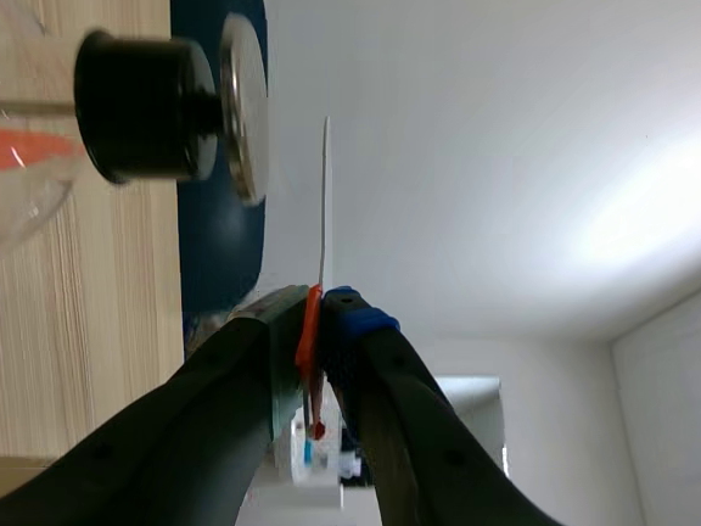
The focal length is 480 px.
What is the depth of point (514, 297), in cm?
213.3
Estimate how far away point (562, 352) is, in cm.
259.3
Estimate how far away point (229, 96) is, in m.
0.115
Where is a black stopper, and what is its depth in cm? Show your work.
Location: (146, 102)
Edges: (145, 41), (152, 177)
Size in the image = √((152 - 145)² + (177 - 41)²) = 136 px
Actual size ≈ 3.3 cm
Distance = focal length · actual size / size in the image = 480 · 3.3 / 136 = 11.6 cm
